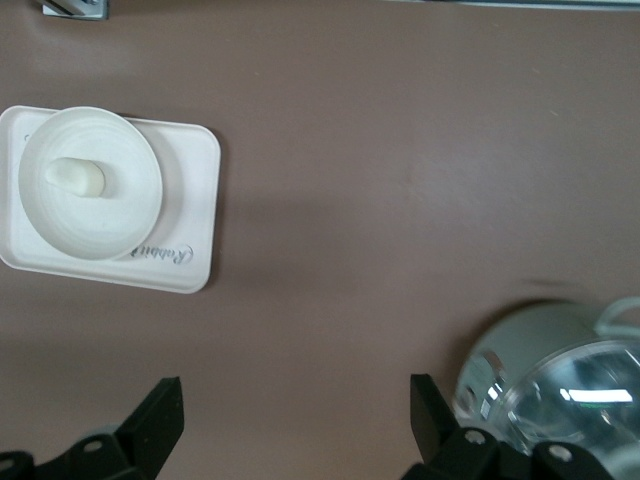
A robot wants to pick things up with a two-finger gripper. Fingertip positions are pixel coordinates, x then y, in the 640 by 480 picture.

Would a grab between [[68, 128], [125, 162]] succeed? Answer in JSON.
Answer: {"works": false, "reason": "misses"}

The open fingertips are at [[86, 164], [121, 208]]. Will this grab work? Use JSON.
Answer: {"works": false, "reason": "finger_hits_object"}

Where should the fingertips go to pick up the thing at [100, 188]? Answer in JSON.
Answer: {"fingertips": [[74, 197], [91, 153]]}

